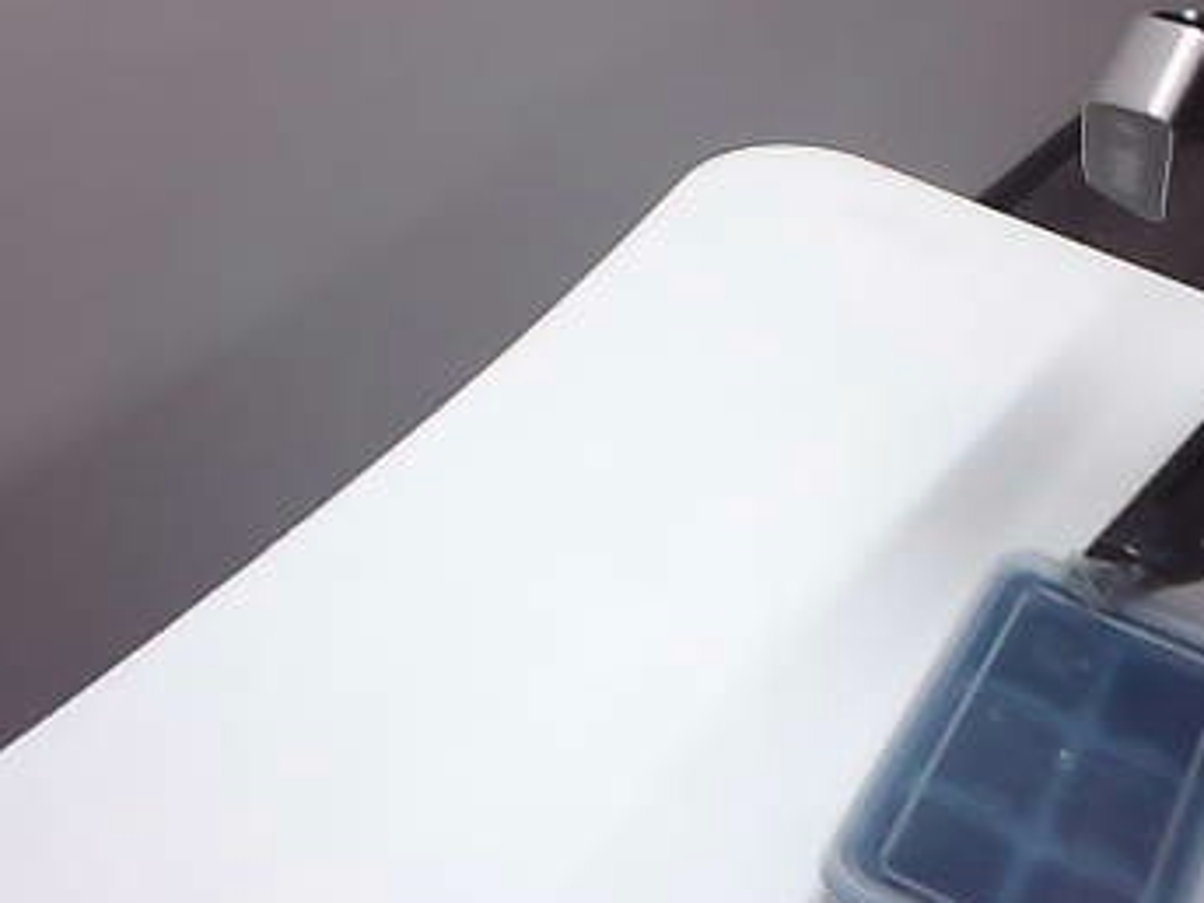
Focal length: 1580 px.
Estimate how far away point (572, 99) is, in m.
1.068
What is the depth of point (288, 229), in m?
0.881
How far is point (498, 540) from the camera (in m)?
0.427
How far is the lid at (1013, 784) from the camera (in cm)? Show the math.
Actual span ≈ 6.6 cm
Opposite edges: (901, 724), (1197, 883)
Span in pixels = sqrt((1197 - 901)^2 + (883 - 724)^2) = 336 px
Depth = focal length * actual span / span in pixels = 1580 * 6.6 / 336 = 31.0 cm
